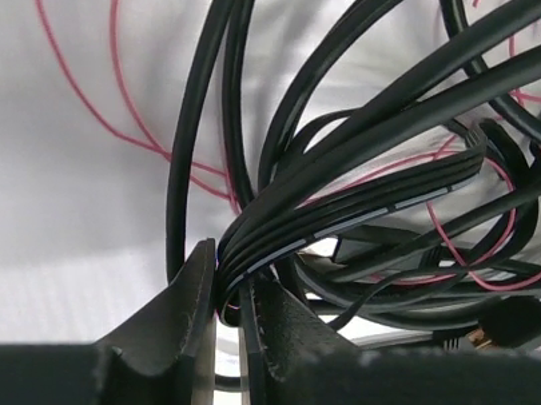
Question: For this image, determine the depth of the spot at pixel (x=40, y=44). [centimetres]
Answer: Roughly 13.3 centimetres from the viewpoint.

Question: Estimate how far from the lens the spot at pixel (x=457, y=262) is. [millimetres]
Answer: 189 millimetres.

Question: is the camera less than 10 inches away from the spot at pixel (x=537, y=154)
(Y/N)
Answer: Y

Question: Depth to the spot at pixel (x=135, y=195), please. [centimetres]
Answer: About 15.7 centimetres.

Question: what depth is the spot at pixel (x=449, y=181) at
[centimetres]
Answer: Looks like 11.5 centimetres.

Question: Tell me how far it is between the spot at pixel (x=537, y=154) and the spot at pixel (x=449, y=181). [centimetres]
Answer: The distance is about 8.4 centimetres.

